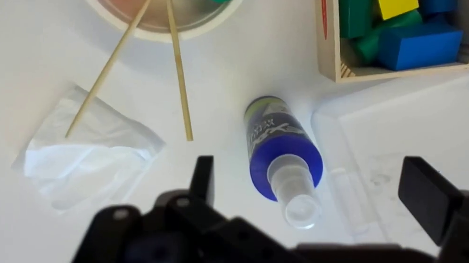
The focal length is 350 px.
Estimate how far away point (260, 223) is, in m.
0.405
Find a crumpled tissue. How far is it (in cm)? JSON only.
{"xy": [88, 147], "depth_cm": 34.8}
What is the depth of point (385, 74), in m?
0.308
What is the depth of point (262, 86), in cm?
35.6
